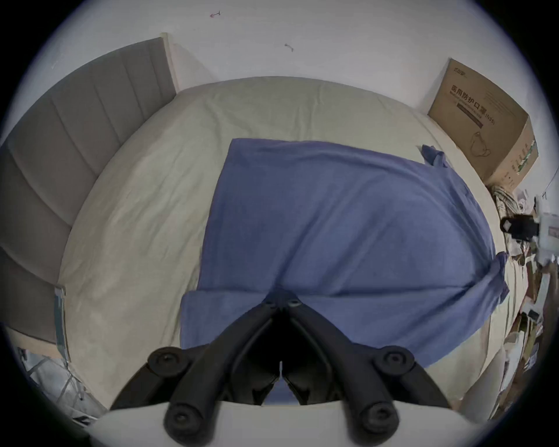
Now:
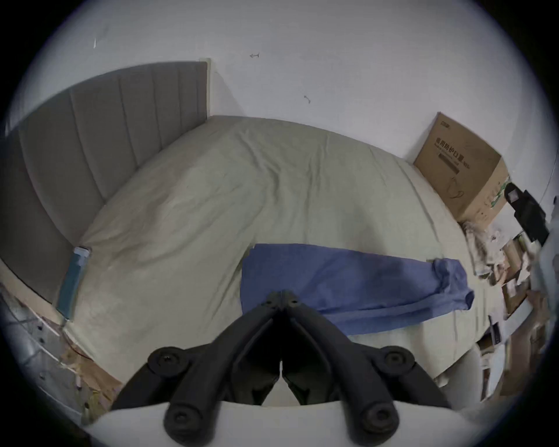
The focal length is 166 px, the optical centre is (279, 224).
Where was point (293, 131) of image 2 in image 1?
[276, 84]
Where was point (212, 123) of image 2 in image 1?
[179, 98]
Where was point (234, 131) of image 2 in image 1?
[201, 100]
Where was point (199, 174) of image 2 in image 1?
[148, 166]
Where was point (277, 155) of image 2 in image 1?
[251, 115]
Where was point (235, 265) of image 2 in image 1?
[178, 304]
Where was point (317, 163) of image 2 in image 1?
[307, 117]
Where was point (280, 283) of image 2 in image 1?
hidden
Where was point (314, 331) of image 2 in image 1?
on the gripper
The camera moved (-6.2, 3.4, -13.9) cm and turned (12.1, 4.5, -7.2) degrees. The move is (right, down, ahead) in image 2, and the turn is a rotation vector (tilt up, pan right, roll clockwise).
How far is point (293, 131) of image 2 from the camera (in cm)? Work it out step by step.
Match in image 1: (276, 84)
Lens distortion: too large to triangulate
Depth by eye ≈ 74.7 cm
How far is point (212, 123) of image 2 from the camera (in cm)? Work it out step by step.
Match in image 1: (179, 98)
Lens distortion: too large to triangulate
Depth by eye ≈ 71.5 cm
